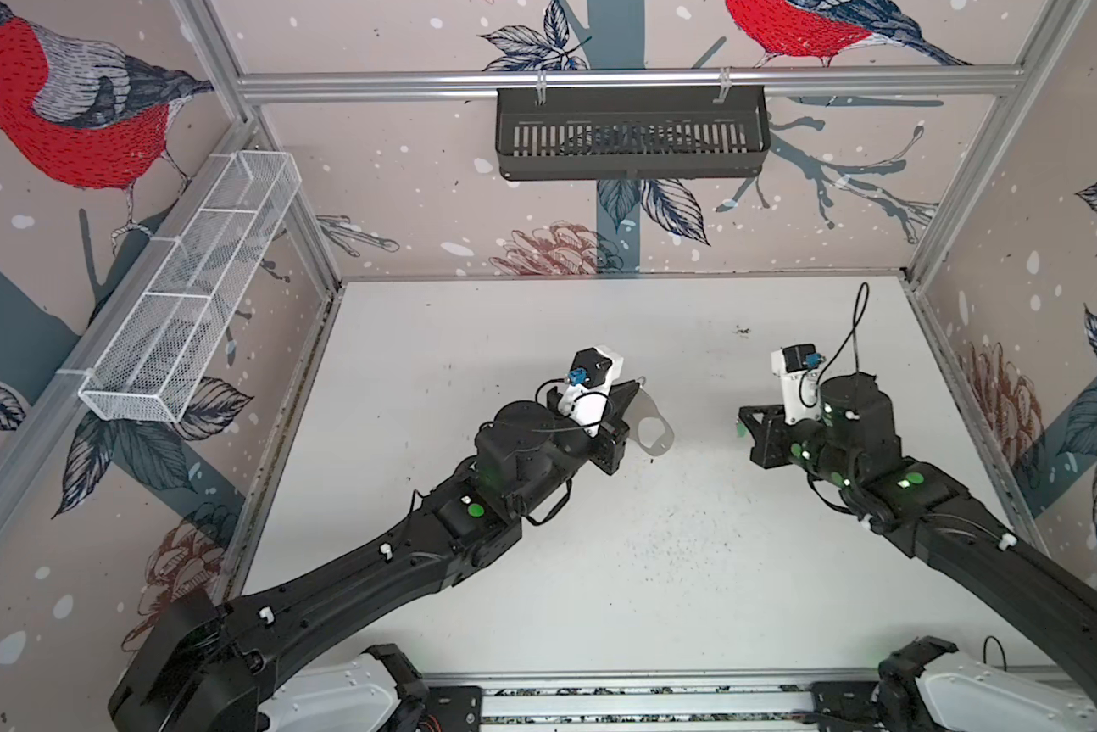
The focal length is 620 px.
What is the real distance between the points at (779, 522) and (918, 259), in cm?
65.7
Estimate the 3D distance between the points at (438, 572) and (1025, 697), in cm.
52.3
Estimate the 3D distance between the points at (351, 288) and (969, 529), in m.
1.129
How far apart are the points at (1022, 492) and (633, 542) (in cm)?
63.0
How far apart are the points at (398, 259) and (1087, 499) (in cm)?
121.4
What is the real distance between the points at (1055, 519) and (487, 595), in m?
0.833
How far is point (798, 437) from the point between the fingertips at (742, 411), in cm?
12.3
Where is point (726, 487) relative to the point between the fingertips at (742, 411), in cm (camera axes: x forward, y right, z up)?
12.7, 0.6, -13.4
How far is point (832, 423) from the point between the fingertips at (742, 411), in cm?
19.5
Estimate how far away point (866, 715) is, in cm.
74.0
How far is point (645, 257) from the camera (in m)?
1.268
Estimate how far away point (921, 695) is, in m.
0.633
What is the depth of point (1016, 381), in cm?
98.0
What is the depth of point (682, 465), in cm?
97.9
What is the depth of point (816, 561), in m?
0.882
